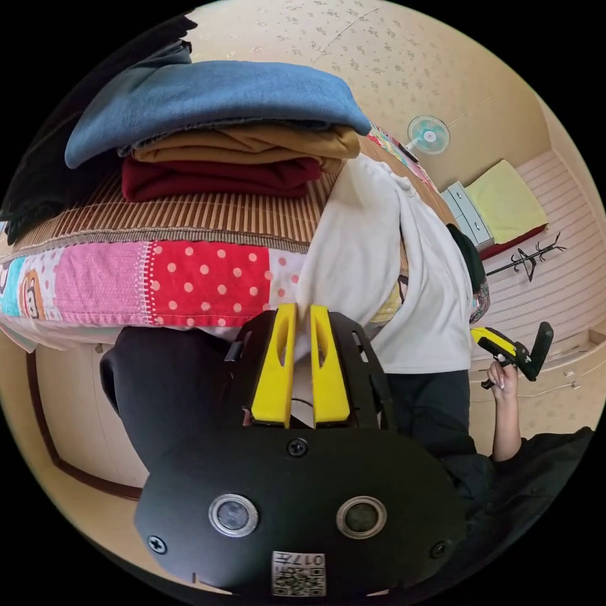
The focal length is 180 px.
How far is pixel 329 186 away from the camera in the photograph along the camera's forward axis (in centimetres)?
24.3

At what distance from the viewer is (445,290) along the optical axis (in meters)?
0.343

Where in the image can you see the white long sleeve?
[379,252]

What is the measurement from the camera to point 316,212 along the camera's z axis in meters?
0.209

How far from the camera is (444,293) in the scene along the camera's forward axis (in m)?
0.336

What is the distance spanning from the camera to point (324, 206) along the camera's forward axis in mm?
218

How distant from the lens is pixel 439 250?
0.409 metres

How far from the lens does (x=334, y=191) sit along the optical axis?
22.8 centimetres

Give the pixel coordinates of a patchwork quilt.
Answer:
(189, 278)

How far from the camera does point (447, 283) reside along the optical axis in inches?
14.07
